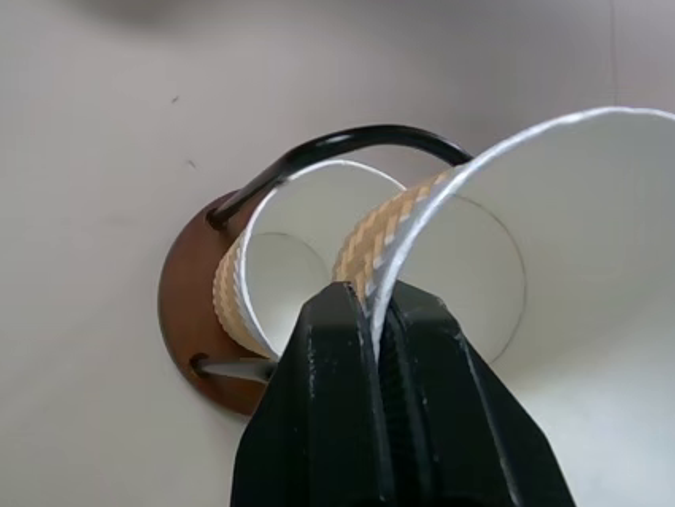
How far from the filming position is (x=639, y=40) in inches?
17.03

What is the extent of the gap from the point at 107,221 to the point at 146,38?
0.294 ft

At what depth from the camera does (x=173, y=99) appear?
289 mm

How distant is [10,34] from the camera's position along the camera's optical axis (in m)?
0.262

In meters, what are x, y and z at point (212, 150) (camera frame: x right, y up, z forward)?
(-0.060, 0.049, 0.293)

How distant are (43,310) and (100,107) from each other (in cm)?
9.3

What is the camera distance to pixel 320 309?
3.09 inches

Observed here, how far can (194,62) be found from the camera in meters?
0.295

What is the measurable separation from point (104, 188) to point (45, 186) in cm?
2.4

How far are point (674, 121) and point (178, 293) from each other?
0.222 meters

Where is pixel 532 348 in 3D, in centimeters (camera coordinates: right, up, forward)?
(4.3, -2.1, 14.3)

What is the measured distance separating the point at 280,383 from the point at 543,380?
0.083 metres

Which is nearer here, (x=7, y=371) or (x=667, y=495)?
(x=667, y=495)

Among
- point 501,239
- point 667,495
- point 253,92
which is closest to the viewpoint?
point 667,495

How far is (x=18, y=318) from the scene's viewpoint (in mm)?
250

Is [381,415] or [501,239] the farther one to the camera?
[501,239]

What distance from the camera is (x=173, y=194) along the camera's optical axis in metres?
0.283

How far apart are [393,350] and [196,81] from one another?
25.0 centimetres

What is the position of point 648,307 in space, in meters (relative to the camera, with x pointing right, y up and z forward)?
(0.057, -0.010, 0.119)

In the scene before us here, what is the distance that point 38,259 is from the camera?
256mm

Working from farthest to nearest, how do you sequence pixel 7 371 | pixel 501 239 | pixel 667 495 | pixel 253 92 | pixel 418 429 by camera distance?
pixel 253 92, pixel 7 371, pixel 501 239, pixel 667 495, pixel 418 429

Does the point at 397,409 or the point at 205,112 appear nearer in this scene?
the point at 397,409

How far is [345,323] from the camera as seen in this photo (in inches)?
2.95
